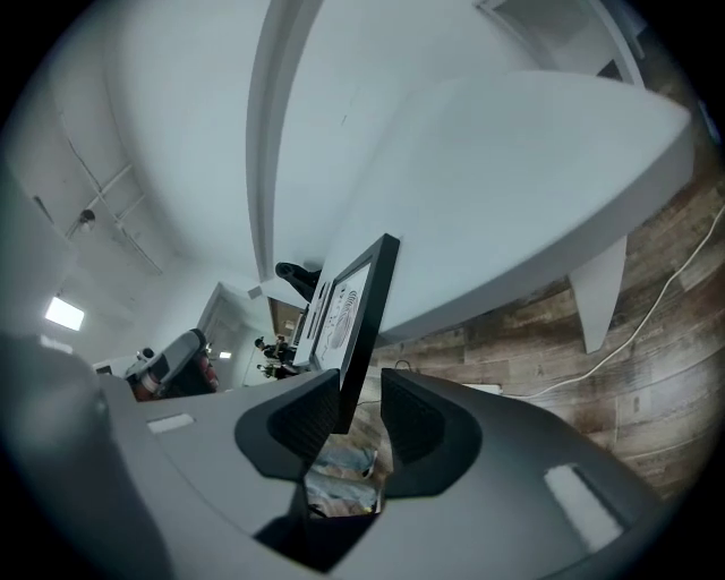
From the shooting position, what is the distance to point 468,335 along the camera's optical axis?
775 millimetres

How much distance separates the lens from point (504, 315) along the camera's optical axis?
0.624m

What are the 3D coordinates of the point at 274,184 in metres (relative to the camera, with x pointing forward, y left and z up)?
(1.073, 0.660, 0.799)

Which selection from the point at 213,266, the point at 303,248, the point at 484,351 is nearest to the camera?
the point at 484,351

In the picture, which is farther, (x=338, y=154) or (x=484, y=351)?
(x=338, y=154)

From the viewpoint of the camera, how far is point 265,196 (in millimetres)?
1180

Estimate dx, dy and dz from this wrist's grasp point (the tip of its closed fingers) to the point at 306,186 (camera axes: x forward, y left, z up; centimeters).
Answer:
(97.4, 39.8, 80.2)

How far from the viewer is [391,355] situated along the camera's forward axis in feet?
4.430

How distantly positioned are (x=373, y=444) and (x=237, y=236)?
2.244 meters

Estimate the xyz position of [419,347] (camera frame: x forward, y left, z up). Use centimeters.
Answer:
(108.8, -38.4, -38.3)

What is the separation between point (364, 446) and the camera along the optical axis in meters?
1.157

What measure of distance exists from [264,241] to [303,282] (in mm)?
683

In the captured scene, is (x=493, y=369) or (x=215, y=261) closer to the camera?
(x=493, y=369)

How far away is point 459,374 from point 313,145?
1.514 m

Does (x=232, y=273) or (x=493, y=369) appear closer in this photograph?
(x=493, y=369)

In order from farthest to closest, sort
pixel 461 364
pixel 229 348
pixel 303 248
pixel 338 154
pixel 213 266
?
1. pixel 229 348
2. pixel 213 266
3. pixel 303 248
4. pixel 338 154
5. pixel 461 364

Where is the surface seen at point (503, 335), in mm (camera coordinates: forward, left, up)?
(604, -610, -197)

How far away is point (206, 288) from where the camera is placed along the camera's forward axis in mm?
2007

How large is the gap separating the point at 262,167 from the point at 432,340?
1655mm

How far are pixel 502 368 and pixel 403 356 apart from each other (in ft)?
2.370

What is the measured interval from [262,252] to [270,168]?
112.0 cm

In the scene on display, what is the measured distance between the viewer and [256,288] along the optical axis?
2347 mm

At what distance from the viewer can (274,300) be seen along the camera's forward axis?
3.389 meters

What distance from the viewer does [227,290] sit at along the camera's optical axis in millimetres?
2346

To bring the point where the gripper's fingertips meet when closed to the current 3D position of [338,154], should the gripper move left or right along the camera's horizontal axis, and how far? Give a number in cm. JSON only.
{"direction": "left", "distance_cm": 14.1}

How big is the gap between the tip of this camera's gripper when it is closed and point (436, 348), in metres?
1.000

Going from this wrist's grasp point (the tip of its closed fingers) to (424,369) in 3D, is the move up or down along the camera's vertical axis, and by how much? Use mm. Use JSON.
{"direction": "down", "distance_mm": 443}
